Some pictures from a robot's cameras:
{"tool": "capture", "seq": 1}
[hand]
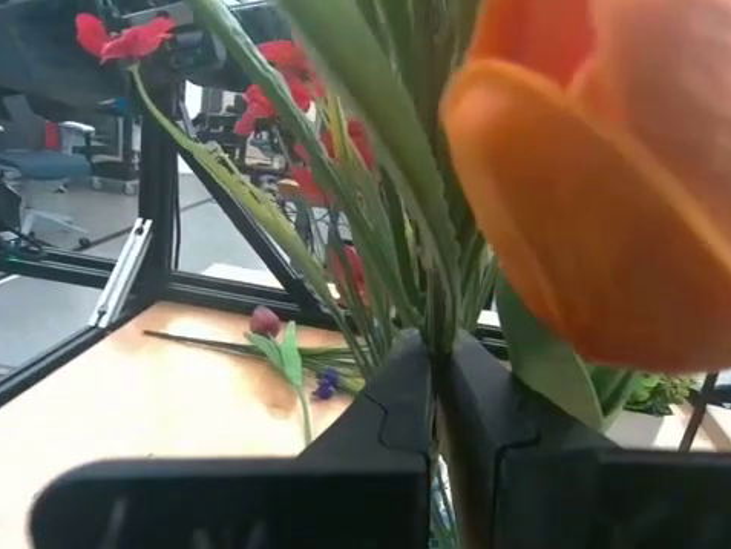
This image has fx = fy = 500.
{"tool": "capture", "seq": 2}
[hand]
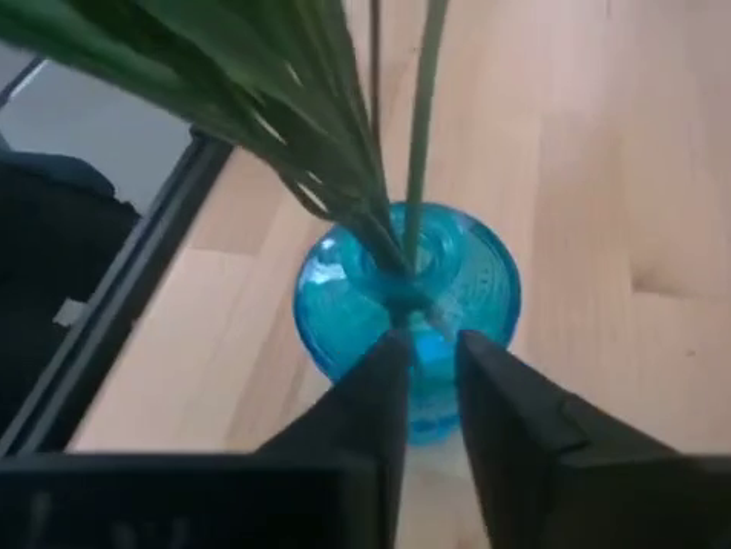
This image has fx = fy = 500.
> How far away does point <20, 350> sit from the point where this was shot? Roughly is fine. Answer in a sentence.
Point <20, 350> lies at roughly 0.53 m from the camera.
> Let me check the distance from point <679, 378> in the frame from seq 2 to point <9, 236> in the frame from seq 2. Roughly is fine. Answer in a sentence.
Measured in 3D, the distance from point <679, 378> in the frame from seq 2 to point <9, 236> in the frame from seq 2 is 0.69 m.
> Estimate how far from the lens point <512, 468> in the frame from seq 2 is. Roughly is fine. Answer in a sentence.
The estimated depth of point <512, 468> in the frame from seq 2 from the camera is 0.07 m.
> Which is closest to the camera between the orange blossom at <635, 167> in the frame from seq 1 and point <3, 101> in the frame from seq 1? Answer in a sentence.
Between point <3, 101> in the frame from seq 1 and the orange blossom at <635, 167> in the frame from seq 1, the nearer to the camera turns out to be the orange blossom at <635, 167> in the frame from seq 1.
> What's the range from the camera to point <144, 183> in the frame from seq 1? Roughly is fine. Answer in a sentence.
Looking through the camera, point <144, 183> in the frame from seq 1 is about 0.64 m away.
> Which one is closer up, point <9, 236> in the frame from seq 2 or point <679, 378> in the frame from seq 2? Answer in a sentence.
Of the two, point <9, 236> in the frame from seq 2 and point <679, 378> in the frame from seq 2, the one nearest the camera is point <679, 378> in the frame from seq 2.
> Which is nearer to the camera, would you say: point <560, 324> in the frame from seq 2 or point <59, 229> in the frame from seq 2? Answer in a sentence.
For point <560, 324> in the frame from seq 2 versus point <59, 229> in the frame from seq 2, closer to the camera is point <560, 324> in the frame from seq 2.
